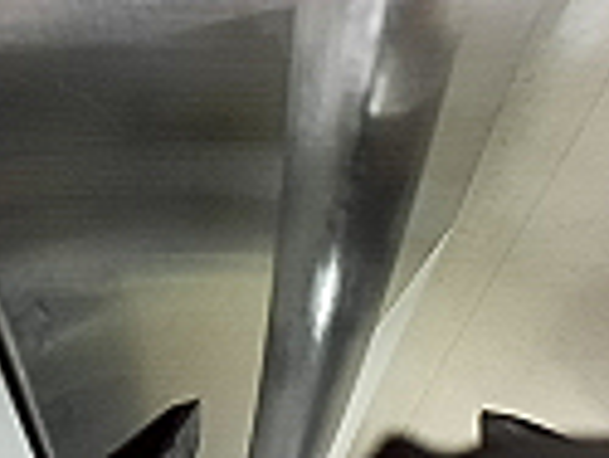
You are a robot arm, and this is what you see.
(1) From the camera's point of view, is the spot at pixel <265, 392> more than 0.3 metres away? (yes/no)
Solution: No.
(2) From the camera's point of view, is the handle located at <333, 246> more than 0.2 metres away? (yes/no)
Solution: No.
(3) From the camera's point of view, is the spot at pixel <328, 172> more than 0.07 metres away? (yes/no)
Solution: Yes.
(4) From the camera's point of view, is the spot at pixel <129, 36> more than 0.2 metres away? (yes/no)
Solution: No.
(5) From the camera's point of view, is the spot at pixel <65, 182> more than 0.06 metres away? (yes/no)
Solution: Yes.
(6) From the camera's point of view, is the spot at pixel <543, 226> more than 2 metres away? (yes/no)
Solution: No.
